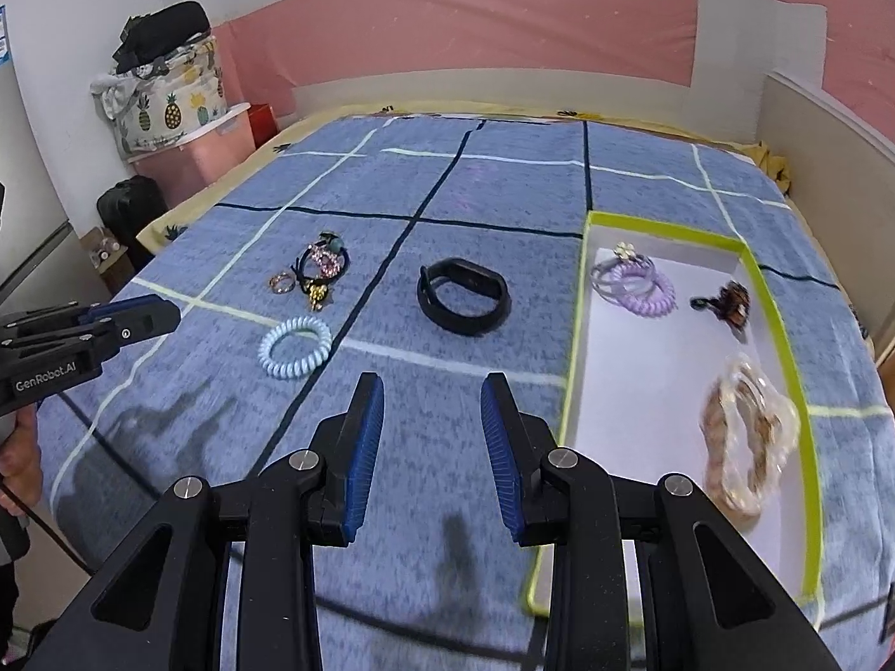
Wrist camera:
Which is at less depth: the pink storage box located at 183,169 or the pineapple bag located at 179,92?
pineapple bag
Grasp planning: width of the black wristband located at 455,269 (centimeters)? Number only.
6.6
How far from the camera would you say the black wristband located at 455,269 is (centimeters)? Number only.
28.4
